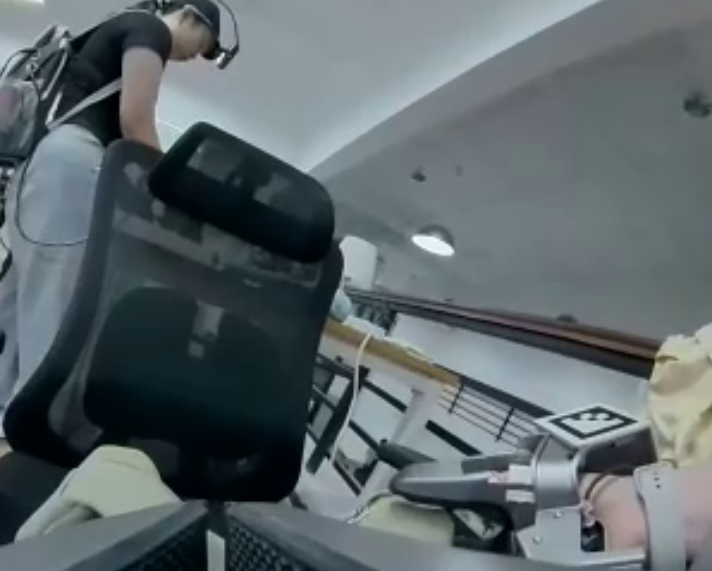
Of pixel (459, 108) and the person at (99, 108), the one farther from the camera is pixel (459, 108).
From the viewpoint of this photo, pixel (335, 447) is 5 feet away.
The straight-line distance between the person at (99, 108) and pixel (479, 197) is 15 feet.
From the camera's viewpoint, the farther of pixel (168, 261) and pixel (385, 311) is pixel (385, 311).
